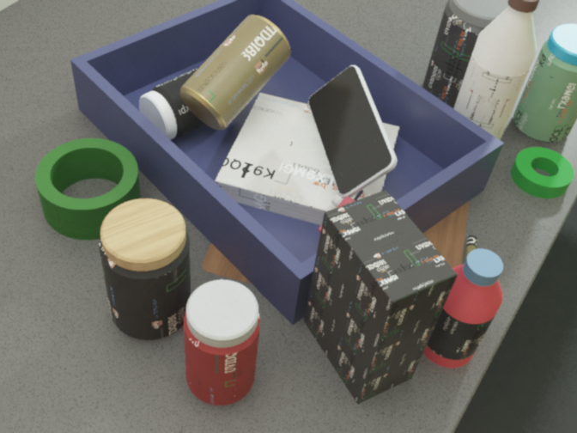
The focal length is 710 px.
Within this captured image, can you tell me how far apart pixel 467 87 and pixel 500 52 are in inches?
2.52

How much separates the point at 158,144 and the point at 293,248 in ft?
0.587

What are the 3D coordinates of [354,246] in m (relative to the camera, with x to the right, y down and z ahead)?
(0.051, 0.024, 0.556)

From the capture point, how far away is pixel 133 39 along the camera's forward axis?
0.856m

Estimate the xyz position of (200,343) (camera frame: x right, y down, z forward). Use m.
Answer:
(-0.070, 0.101, 0.563)

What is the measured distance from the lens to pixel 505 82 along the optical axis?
0.797m

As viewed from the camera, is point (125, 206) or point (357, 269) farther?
point (125, 206)

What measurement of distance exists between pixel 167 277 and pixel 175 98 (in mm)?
278

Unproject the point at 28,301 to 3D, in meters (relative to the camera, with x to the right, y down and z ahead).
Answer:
(-0.254, 0.083, 0.684)

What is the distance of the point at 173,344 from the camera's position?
0.668m

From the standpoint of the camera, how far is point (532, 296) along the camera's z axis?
1568 mm

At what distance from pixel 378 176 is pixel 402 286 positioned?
21.3 cm

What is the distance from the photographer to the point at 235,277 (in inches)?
28.59

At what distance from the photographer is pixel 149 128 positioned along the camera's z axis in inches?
29.66

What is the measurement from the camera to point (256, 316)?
56.5 centimetres

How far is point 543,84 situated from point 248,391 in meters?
0.507

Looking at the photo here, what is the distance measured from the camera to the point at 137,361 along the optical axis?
2.142 feet

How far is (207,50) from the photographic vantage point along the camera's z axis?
0.951 m

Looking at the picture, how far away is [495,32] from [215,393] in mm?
479
